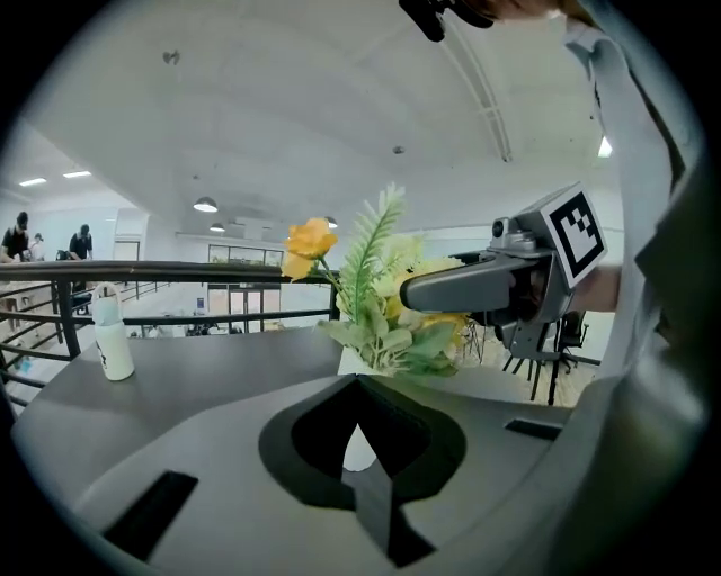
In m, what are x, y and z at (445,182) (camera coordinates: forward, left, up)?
(3.094, -1.836, 2.263)

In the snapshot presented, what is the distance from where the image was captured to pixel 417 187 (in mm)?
3574

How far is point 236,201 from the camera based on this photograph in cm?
453.3

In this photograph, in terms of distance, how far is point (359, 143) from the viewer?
8.937 ft

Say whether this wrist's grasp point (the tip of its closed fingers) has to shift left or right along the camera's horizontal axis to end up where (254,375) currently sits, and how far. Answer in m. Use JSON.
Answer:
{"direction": "left", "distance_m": 0.278}

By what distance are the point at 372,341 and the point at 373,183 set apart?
4.976 meters

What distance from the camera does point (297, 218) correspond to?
252.06 inches

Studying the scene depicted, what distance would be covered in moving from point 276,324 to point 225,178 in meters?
5.905

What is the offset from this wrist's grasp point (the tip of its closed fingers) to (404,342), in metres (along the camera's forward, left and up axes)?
(0.026, -0.029, 0.007)

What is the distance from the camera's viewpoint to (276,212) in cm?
569.5

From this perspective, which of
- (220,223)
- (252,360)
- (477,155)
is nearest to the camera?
(252,360)

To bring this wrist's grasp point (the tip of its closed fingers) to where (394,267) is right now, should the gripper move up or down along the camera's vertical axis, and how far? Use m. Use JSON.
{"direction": "up", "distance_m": 0.071}

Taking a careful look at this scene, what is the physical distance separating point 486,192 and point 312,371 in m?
3.878

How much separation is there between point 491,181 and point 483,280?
390.6 cm

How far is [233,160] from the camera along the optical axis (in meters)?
2.727

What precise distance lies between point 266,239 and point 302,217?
1.614 m

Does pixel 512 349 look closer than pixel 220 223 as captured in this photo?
Yes

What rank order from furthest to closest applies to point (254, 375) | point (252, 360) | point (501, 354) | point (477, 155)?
point (477, 155) → point (501, 354) → point (252, 360) → point (254, 375)

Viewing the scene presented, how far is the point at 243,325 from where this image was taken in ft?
21.573

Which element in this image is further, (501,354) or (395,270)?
(501,354)

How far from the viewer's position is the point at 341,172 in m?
3.740

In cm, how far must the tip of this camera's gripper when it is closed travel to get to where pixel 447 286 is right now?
8.0

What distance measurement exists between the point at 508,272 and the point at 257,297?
8.130 meters

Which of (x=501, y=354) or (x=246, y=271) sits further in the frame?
(x=501, y=354)

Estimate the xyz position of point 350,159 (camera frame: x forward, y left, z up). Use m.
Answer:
(3.216, 0.205, 2.836)

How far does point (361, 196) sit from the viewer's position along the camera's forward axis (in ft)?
16.094

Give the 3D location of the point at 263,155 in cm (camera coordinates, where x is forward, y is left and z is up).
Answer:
(284.1, 211.1, 287.3)
